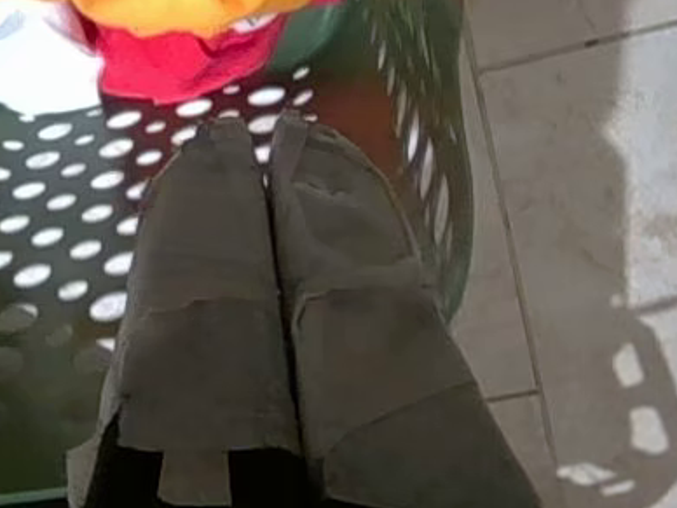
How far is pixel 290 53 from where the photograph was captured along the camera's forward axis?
591mm

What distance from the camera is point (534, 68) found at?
0.615 meters

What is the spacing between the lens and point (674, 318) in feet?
2.243

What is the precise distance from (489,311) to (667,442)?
0.469ft

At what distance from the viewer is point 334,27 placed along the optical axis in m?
0.582

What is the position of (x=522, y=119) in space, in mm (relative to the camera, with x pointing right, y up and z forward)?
(96, 73, 628)

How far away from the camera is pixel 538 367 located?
0.697 m

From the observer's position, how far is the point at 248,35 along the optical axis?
1.858 feet

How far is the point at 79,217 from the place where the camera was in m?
0.490

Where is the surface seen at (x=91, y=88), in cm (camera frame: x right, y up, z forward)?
(-13.5, 9.0, 59.4)

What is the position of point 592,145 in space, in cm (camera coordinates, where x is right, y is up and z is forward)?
(13.3, 6.0, 63.5)

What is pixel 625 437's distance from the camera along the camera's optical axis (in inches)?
28.33

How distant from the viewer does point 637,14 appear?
0.603m
